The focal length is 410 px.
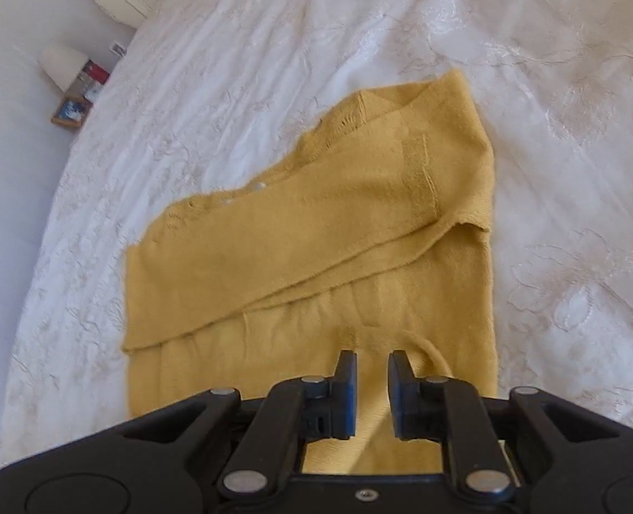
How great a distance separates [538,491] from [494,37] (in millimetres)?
351

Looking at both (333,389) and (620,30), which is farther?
(620,30)

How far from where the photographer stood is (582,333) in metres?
0.17

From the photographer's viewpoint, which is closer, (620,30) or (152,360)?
(620,30)

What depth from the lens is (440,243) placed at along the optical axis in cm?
25.2

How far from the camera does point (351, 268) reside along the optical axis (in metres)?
0.29

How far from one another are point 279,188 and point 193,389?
196 mm

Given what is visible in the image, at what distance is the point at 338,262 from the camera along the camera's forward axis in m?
0.30

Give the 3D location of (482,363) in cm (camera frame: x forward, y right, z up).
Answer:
(20.3, 8.8, -5.7)

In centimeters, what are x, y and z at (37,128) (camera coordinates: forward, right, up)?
(159.7, -137.7, 61.9)

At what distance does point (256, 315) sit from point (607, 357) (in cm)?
25.7

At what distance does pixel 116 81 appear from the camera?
3.457ft

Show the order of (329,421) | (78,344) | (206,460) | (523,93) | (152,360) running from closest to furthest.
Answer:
(206,460) < (329,421) < (523,93) < (152,360) < (78,344)

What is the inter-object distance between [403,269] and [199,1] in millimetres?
1052

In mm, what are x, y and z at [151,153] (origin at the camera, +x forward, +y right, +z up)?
(636, -279, 173)

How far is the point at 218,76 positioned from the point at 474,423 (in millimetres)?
655

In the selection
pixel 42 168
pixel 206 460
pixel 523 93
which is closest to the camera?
pixel 206 460

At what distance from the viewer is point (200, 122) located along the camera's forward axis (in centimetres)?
56.7

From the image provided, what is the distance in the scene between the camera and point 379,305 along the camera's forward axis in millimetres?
266

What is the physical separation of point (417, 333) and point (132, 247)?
413mm

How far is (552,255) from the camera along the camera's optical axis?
0.20 metres

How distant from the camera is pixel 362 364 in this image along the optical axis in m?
0.26
